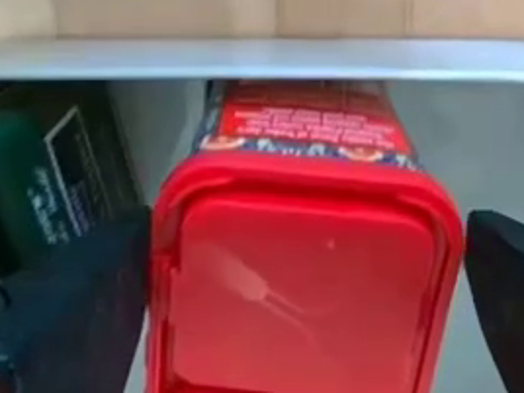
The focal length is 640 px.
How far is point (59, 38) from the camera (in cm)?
17.2
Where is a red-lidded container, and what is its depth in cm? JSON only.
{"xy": [302, 284], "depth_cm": 9.5}
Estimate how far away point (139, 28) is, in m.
0.170
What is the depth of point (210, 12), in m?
0.168
